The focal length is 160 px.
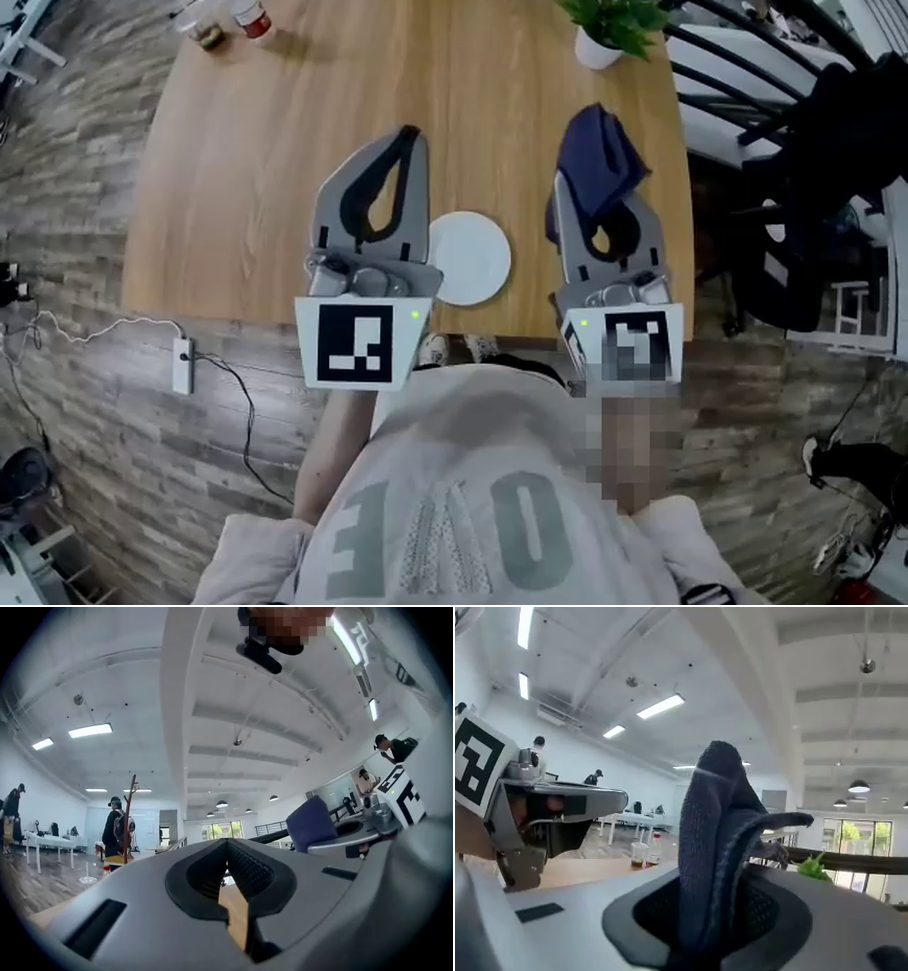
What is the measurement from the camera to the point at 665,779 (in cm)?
668.6

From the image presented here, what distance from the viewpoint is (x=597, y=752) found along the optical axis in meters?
5.136

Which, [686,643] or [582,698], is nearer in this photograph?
[686,643]

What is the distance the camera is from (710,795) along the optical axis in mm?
82

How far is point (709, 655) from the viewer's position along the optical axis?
217.6 cm

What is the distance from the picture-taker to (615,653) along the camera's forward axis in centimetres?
222.3

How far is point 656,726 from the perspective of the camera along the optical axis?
4.820 metres

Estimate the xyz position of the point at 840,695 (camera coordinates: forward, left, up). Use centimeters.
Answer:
(179.1, -291.1, 178.3)

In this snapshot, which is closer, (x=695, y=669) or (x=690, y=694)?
(x=695, y=669)

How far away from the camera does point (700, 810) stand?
0.081 m

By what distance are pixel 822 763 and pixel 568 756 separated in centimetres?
806.5

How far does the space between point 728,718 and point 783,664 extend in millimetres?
1948

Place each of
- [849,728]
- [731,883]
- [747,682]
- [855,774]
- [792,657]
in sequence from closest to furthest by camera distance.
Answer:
[731,883] → [747,682] → [792,657] → [849,728] → [855,774]

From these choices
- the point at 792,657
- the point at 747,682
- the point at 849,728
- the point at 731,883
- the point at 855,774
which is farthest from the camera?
the point at 855,774

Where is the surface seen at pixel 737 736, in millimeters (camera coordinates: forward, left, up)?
(4397, -1655, 1598)

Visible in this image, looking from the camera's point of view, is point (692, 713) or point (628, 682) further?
point (692, 713)

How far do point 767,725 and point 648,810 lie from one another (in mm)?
5514

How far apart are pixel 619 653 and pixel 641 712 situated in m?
1.147

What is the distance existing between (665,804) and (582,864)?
6013mm

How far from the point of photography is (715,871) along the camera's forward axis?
0.077m

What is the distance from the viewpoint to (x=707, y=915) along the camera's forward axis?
0.074 meters

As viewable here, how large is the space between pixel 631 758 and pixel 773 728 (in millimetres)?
5185

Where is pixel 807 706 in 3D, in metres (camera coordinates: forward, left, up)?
(2.422, -2.582, 1.759)
